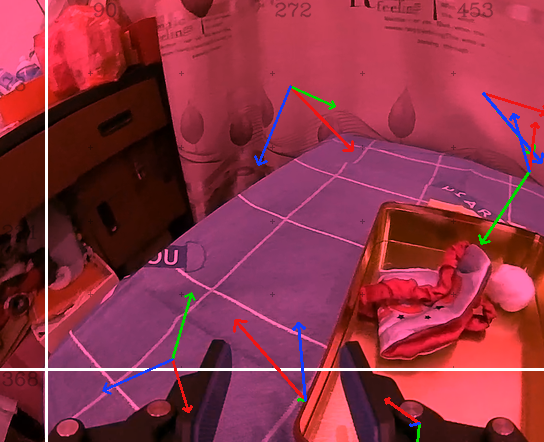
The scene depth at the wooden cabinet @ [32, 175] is 513 mm.
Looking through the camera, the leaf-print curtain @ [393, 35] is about 421 mm away.
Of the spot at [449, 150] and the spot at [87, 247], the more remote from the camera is the spot at [87, 247].
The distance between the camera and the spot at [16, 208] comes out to 497 mm.
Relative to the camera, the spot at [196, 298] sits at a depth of 276 mm.
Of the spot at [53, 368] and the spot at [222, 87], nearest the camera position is the spot at [53, 368].
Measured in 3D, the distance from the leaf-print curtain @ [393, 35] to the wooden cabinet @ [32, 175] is 714 mm.
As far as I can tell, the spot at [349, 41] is 469 mm from the camera.
